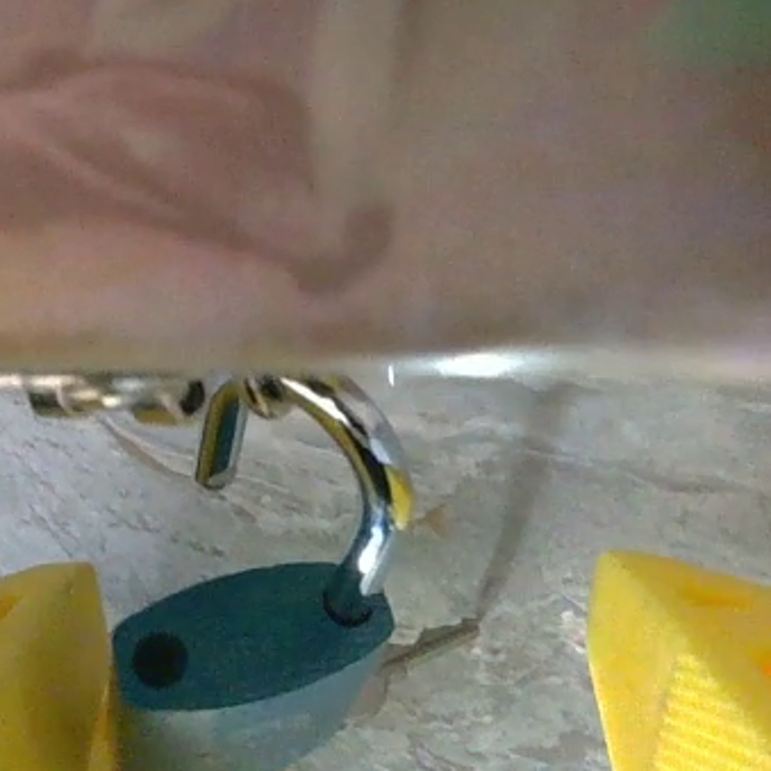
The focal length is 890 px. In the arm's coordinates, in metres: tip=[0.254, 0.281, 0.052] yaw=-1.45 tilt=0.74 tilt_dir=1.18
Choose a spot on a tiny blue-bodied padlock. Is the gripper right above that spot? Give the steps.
Tiny blue-bodied padlock: at (233, 678)
Going straight down, the gripper lands at: (347, 603)
Error right in the image: about -0.003 m
Error up in the image: about -0.004 m
Image right, in the arm's axes = (cos(yaw), sin(yaw)) = (cos(-1.45), sin(-1.45)) = (0.121, -0.993)
Image up, in the arm's axes = (-sin(yaw), cos(yaw)) = (0.993, 0.121)
Move = error right * image right + error up * image up = -0.003 * (0.121, -0.993) + (-0.004) * (0.993, 0.121) = (-0.004, 0.002) m
New position = tip + move = (0.254, 0.281) + (-0.004, 0.002) = (0.250, 0.283) m
Distance to move = sqrt((-0.004)^2 + 0.002^2) = 0.004 m
Lined up (within 0.02 m)? 0.004 < 0.02, so yes
